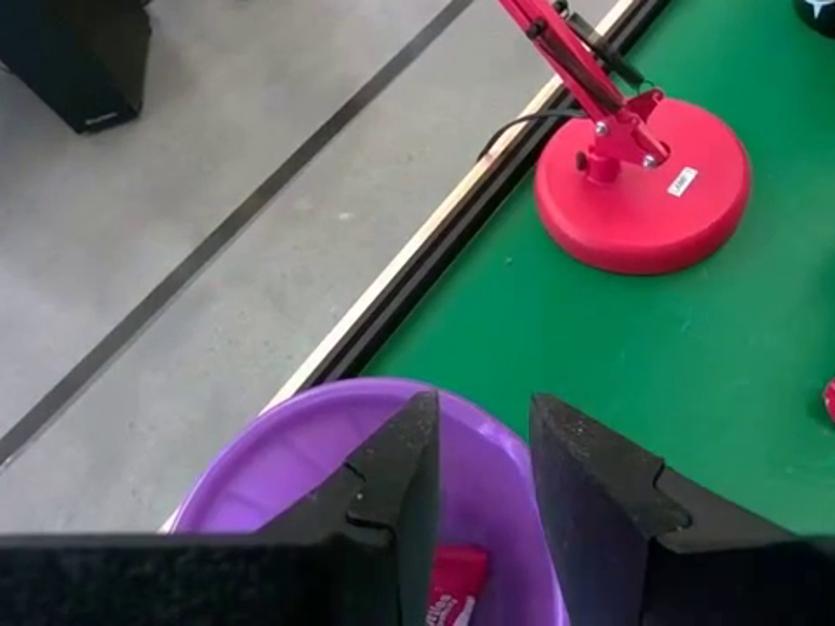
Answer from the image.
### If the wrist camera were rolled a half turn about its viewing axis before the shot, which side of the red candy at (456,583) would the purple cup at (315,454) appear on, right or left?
Right

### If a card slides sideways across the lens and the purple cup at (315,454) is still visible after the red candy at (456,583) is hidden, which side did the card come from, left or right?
Right

